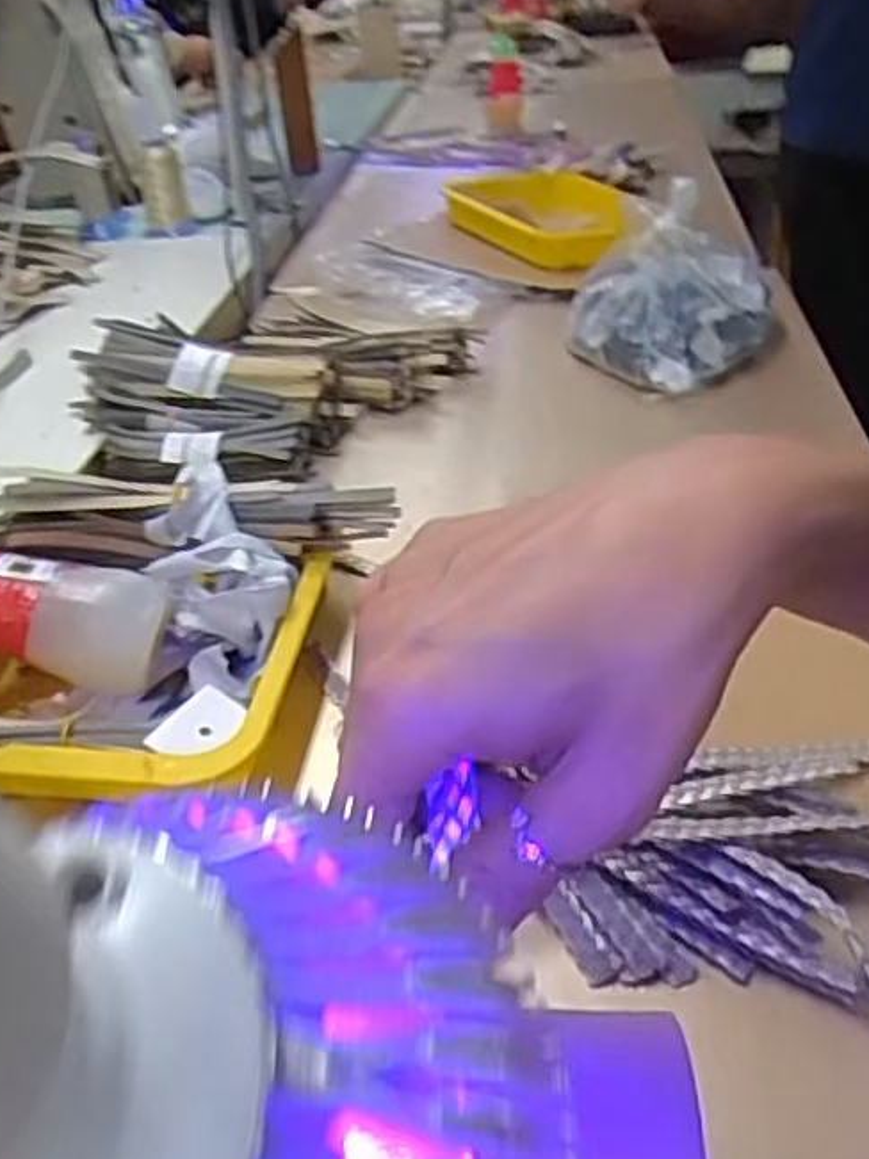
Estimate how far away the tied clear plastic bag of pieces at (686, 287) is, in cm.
87.7
